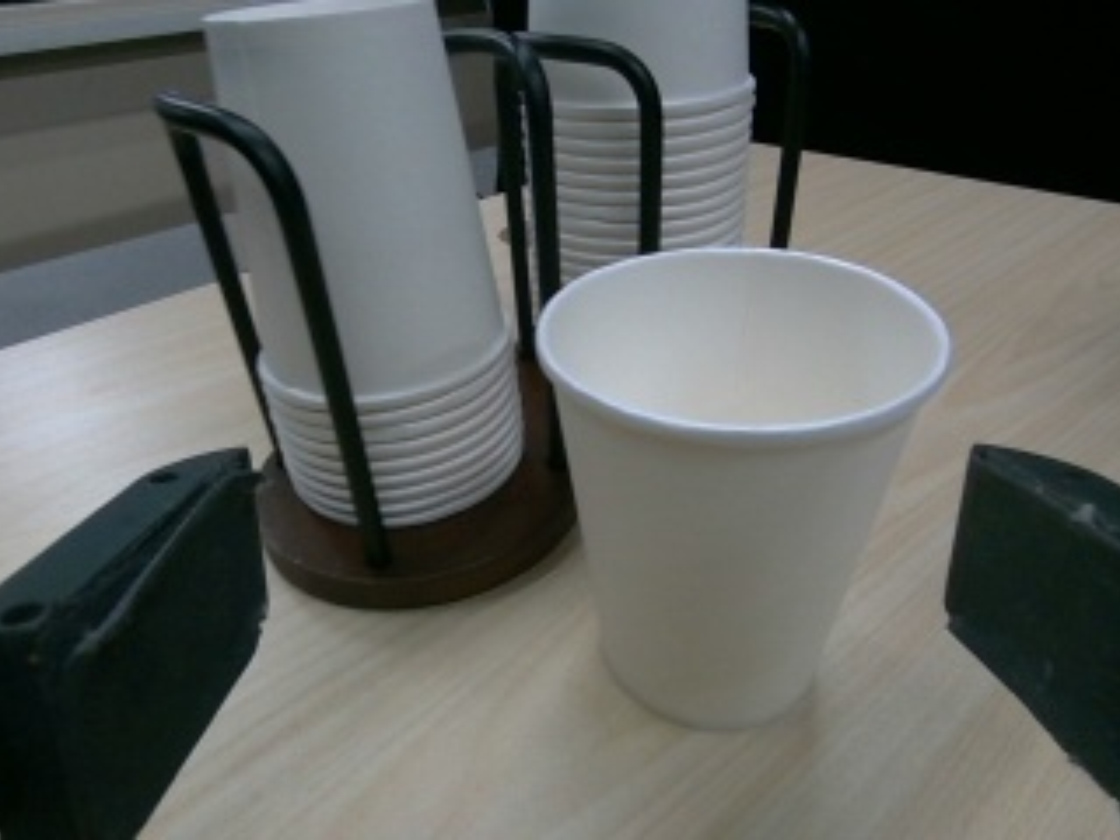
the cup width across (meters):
0.06
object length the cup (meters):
0.10
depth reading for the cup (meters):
0.12
